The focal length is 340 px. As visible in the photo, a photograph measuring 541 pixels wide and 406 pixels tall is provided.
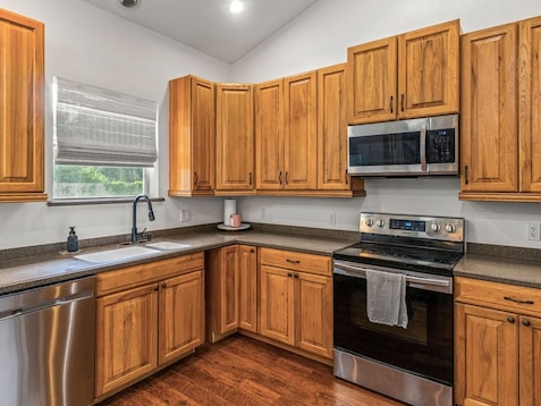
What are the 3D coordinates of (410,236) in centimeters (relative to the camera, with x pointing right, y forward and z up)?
(112, 286, -27)

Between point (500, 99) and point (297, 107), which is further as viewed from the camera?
point (297, 107)

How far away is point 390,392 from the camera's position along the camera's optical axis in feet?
7.97

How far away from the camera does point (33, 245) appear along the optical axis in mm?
2342

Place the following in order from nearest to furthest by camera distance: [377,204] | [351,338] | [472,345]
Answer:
[472,345], [351,338], [377,204]

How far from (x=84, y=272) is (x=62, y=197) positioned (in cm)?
85

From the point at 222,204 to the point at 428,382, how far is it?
2505 mm

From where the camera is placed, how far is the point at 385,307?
2.38m

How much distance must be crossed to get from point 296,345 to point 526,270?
1.70 m

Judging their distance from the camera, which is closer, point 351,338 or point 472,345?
point 472,345

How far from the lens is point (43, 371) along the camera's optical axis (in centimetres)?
190

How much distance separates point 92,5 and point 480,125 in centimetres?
303

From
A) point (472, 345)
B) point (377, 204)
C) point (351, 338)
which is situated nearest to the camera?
point (472, 345)

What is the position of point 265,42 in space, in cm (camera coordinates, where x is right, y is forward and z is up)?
(-6, 369, 176)

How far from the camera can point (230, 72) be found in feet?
13.2

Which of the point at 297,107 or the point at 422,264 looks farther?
the point at 297,107

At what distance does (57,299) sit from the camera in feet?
6.29

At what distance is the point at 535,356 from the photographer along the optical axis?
2001 millimetres

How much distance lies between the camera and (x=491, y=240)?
261 cm

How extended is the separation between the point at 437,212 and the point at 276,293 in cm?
146

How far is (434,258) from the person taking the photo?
2488 millimetres

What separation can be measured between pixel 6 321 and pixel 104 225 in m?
1.18

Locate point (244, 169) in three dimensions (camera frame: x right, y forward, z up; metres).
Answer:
(-0.27, 3.45, 0.34)
